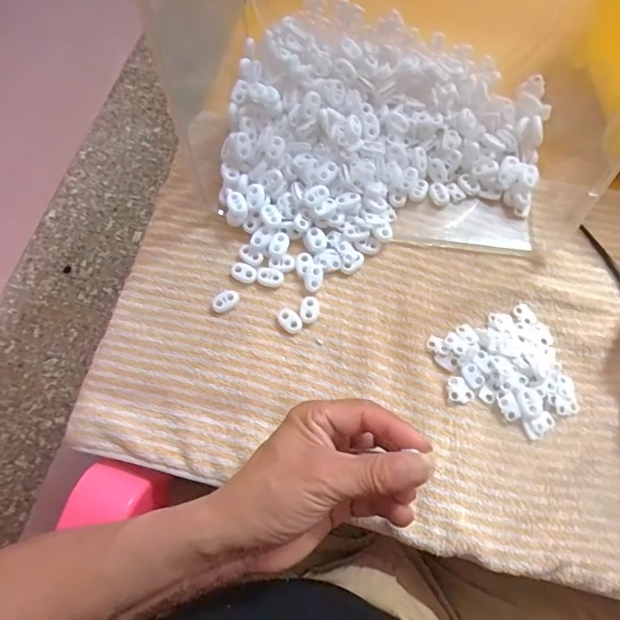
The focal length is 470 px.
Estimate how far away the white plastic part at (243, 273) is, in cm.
39.3
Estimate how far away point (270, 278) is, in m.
0.390
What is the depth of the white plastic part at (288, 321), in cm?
37.6
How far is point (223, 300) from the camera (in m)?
0.384
